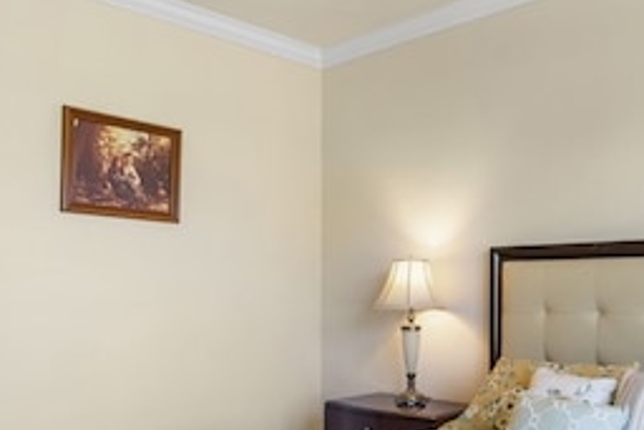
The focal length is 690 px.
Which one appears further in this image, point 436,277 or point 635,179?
point 436,277

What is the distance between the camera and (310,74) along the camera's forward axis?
4.49 m

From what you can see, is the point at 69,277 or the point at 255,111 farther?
the point at 255,111

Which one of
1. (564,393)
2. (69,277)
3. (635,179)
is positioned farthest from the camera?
(69,277)

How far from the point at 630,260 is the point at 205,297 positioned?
7.36ft

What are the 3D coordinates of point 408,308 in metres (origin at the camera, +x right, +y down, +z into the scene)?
(0.46, 0.49, 3.50)

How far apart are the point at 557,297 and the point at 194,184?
6.63 feet

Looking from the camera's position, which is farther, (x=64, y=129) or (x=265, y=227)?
(x=265, y=227)

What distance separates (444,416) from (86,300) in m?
1.79

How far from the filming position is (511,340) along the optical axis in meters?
3.17

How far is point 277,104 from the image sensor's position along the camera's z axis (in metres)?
4.30

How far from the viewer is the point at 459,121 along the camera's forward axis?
3652 mm

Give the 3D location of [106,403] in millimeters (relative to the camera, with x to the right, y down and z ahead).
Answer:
(-1022, 935, 3432)

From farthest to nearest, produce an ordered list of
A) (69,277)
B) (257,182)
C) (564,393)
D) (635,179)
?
(257,182)
(69,277)
(635,179)
(564,393)

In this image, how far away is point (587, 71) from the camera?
3.10 metres

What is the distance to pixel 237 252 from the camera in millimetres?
4036

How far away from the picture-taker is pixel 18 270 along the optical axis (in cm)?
324

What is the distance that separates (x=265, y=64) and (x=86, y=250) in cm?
154

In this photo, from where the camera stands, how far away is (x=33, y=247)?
3296 millimetres

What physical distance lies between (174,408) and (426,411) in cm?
134

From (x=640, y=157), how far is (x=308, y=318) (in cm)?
226

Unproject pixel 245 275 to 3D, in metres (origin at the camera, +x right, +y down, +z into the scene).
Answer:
(-0.42, 0.37, 4.06)

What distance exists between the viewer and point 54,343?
3.30 m
